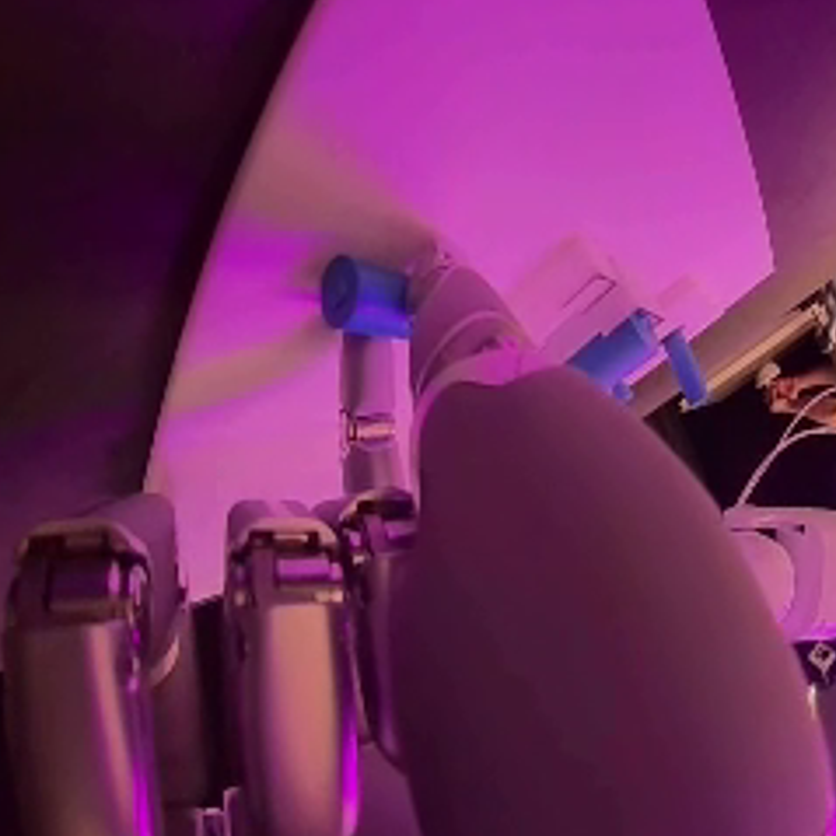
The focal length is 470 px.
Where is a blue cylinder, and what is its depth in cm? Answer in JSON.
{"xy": [369, 299], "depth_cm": 10.5}
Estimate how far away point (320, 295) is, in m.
0.110
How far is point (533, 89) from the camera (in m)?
0.087
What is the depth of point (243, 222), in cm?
8.1
